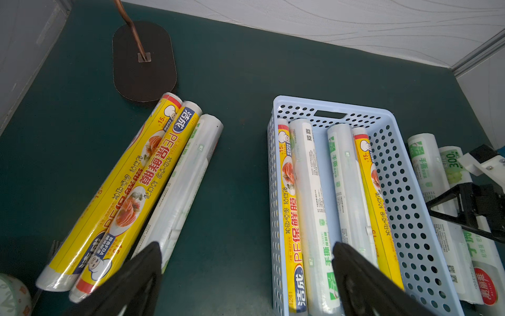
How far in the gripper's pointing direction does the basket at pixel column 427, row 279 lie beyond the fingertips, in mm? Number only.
103
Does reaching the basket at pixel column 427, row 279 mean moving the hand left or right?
right
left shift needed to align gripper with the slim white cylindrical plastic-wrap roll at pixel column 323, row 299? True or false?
False.
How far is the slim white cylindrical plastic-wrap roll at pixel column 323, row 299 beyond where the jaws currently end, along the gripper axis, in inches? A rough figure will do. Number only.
3
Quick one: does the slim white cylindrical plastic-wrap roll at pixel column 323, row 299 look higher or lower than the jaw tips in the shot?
Lower.
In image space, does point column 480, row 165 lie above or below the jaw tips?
Above.
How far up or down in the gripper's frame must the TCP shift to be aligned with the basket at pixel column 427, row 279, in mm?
down: 206
